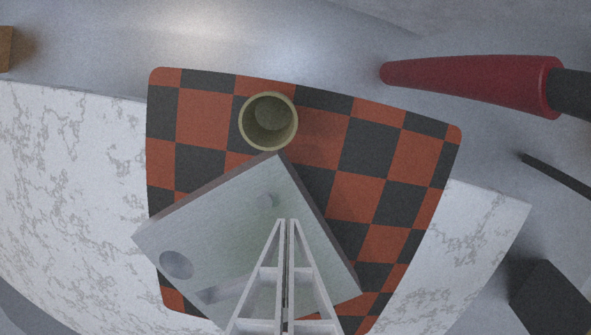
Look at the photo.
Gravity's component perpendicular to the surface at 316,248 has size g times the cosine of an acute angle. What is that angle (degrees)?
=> 0 degrees
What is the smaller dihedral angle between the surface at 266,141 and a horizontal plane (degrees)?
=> 88 degrees
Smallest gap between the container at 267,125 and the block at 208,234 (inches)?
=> 0.4 inches
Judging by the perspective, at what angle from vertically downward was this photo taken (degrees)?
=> 20 degrees
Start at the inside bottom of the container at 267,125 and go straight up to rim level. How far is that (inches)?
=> 2.1 inches
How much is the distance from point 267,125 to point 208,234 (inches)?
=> 4.9 inches
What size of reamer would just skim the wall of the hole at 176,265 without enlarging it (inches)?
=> 1.8 inches
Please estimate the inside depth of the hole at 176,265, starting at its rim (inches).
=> 1.1 inches
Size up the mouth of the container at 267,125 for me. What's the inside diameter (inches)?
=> 1.6 inches
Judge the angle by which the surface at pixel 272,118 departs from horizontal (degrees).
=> 0 degrees
